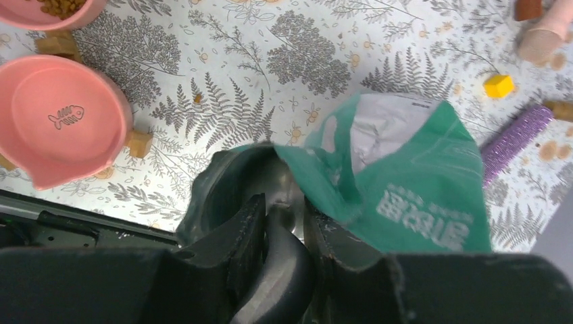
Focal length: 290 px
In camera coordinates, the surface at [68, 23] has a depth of 27.4cm.
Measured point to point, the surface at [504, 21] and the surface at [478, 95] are 11.2cm apart.
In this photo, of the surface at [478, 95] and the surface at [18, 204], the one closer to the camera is the surface at [18, 204].
